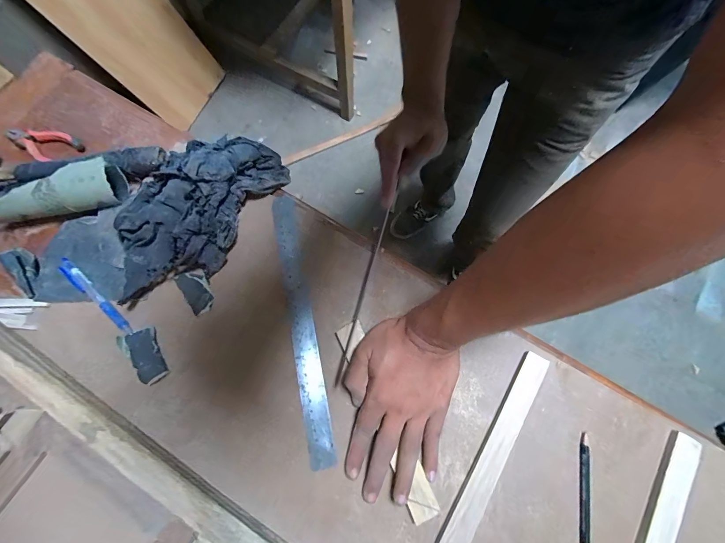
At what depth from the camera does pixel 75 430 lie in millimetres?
323

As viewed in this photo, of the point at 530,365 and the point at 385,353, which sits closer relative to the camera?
the point at 385,353

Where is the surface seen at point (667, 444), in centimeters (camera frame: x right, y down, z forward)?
(32.3, 18.2, 33.0)

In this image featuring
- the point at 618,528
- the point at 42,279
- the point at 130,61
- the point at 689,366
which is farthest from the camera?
the point at 130,61

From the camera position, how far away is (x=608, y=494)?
318 millimetres

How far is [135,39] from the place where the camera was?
1.258 metres

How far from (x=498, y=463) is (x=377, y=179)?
3.969 ft

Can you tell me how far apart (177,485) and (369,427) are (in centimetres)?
20.3

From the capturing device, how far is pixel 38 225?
41.2cm

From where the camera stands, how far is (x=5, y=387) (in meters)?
0.336

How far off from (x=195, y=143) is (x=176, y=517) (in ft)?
1.425

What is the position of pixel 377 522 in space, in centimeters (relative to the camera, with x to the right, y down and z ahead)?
(1.6, 25.8, 32.0)

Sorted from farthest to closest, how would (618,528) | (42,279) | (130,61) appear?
(130,61) → (42,279) → (618,528)

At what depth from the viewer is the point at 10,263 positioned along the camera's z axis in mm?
386

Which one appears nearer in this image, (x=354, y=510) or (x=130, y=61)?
(x=354, y=510)

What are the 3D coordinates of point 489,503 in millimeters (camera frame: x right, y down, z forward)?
(130, 237, 318)

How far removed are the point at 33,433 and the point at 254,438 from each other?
224 mm

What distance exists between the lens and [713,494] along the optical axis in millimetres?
352

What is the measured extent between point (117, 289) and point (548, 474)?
1.747 ft

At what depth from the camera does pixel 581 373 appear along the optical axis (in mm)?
353

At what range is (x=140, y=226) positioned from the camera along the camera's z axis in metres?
0.369

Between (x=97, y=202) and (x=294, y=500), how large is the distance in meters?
0.419
